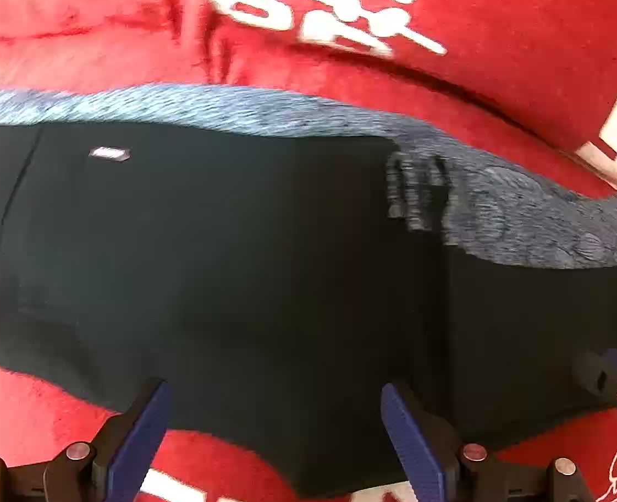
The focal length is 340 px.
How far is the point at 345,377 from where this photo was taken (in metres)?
0.155

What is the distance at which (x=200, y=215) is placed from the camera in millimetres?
179

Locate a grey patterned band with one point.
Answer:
(219,102)

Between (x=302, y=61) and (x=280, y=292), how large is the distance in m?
0.203

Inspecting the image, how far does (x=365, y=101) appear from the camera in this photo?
0.811 feet

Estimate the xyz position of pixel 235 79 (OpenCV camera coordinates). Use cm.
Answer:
(-5.6, -14.2, 24.9)

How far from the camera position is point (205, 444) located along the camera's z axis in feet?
0.508

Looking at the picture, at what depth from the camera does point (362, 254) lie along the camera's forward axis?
175 millimetres

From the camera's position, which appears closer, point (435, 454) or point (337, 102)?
point (435, 454)

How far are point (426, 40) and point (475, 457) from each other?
9.72 inches

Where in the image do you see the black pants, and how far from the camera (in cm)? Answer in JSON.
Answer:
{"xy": [219, 269], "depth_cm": 17.0}

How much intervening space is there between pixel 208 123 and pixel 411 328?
6.35 inches

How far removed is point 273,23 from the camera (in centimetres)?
20.5

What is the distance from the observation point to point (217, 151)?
18.9 cm

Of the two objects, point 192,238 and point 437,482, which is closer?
point 437,482

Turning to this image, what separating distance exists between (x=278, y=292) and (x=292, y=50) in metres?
0.206

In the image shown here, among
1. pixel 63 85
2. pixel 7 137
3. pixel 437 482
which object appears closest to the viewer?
pixel 437 482

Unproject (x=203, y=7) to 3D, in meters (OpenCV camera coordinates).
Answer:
(-0.070, -0.183, 0.195)

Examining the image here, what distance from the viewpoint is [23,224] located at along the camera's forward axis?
0.149 m
